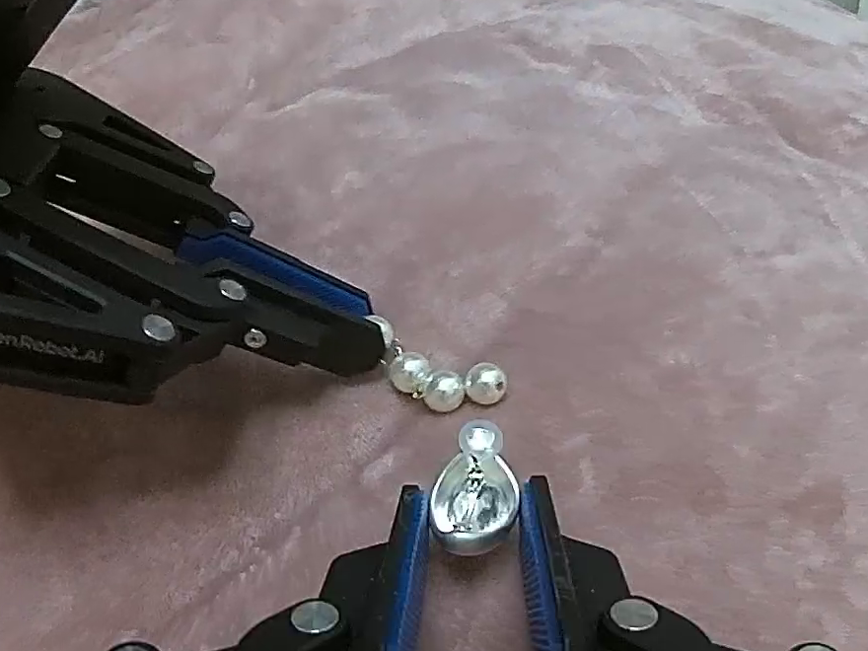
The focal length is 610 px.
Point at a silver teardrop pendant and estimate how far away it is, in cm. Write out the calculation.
Position in the image: (470, 504)
Edges: (441, 473), (518, 511)
Size in the image = √((518 − 441)² + (511 − 473)²) = 86 px
Physical size ≈ 1.7 cm
Distance from the camera = focal length × physical size ÷ size in the image = 610 × 1.7 ÷ 86 = 12.1 cm
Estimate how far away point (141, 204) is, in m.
0.146
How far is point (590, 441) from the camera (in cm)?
15.7
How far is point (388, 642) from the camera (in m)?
0.077
